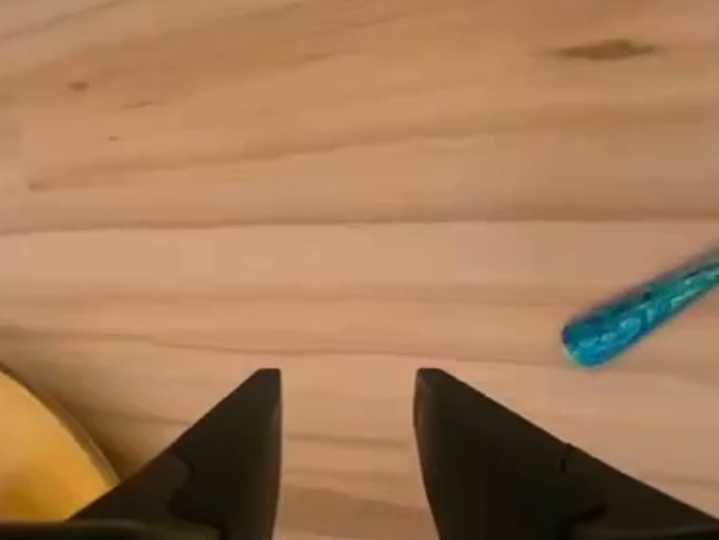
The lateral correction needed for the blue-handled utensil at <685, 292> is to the right.
